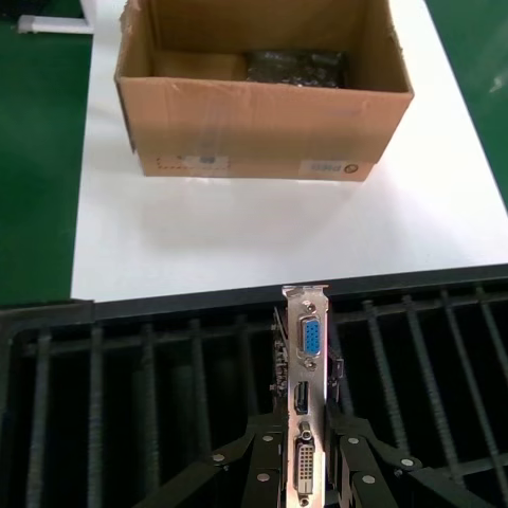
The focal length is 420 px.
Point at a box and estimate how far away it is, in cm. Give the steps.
Pixel: (200, 121)
Edge pixels: (119, 90), (411, 90)
Apparent size = 411 - 119 = 292 px
Real size ≈ 29.8 cm
Distance from the camera = focal length * real size / apparent size = 420 * 29.8 / 292 = 42.9 cm
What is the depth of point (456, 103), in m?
0.673
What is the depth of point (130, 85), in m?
0.397
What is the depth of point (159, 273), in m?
0.477
